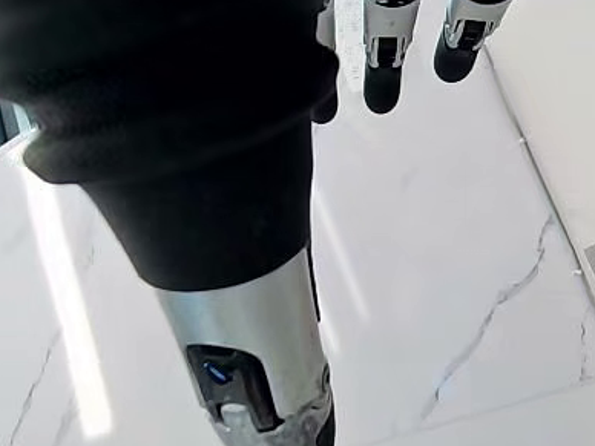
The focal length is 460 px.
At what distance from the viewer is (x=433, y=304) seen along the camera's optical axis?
70.4 centimetres

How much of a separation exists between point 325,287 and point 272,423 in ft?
2.32

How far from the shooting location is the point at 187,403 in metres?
0.81

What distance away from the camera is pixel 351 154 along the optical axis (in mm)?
810

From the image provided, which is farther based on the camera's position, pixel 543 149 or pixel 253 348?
pixel 543 149

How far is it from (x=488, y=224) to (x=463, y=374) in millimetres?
228

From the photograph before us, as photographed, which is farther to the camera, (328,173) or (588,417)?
(328,173)

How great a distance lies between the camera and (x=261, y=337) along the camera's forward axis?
0.245ft

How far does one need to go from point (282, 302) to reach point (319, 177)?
2.494 ft

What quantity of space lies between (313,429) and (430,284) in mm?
666

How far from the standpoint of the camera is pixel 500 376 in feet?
2.12

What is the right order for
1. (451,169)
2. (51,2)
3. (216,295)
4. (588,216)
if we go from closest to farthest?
1. (51,2)
2. (216,295)
3. (588,216)
4. (451,169)

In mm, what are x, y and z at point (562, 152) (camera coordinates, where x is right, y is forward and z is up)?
(278, 488, 74)

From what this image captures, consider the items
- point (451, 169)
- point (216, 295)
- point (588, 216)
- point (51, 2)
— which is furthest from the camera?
point (451, 169)

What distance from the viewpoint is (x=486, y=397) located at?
645 mm

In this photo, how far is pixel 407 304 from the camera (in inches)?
28.31

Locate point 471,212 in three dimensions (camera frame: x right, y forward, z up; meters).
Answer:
(0.269, 0.711, 0.016)

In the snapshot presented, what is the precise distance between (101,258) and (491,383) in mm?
768

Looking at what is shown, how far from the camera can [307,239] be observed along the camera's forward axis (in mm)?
75

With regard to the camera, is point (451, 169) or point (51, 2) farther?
point (451, 169)

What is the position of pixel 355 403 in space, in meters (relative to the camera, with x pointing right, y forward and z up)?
(0.092, 0.714, -0.287)

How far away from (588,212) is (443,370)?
317 mm

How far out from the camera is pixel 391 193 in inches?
30.26
